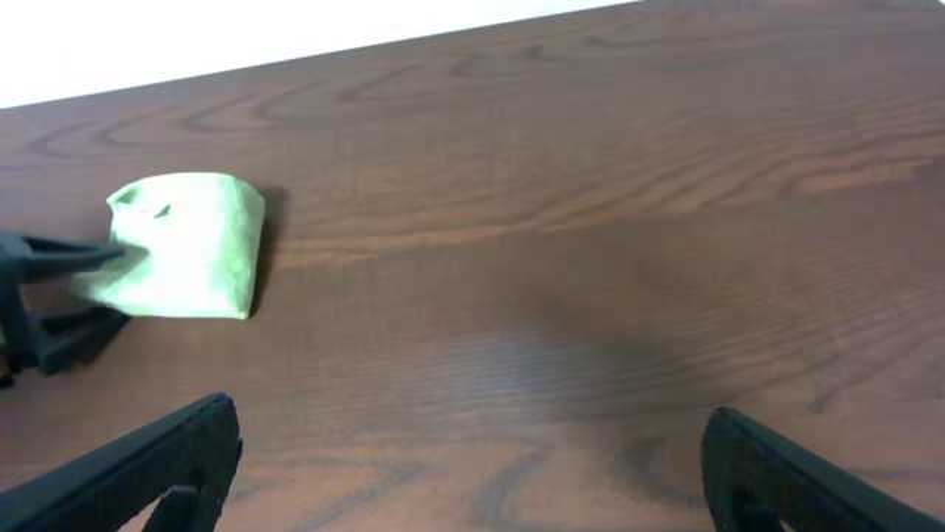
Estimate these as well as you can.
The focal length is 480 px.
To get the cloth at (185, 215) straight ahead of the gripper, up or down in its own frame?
down
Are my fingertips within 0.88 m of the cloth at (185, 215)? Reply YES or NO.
YES
